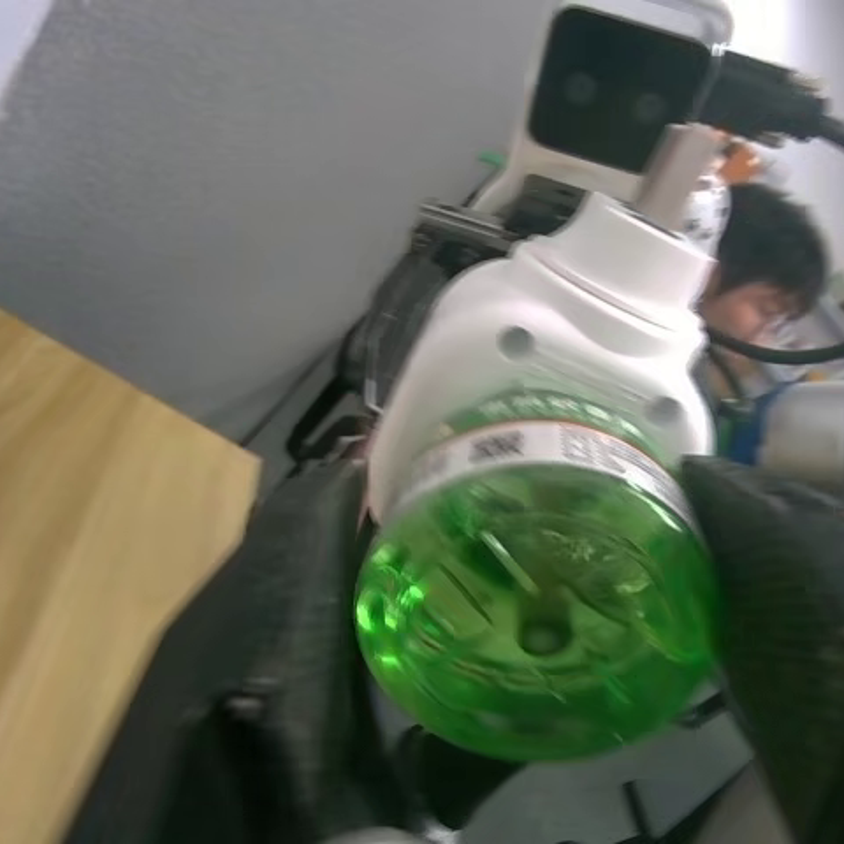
[INFO] required jaw opening for the green liquid bottle: 4.2 cm
[INFO] the label distance from viewpoint: 8.1 cm
[INFO] the green liquid bottle camera range: 8.3 cm
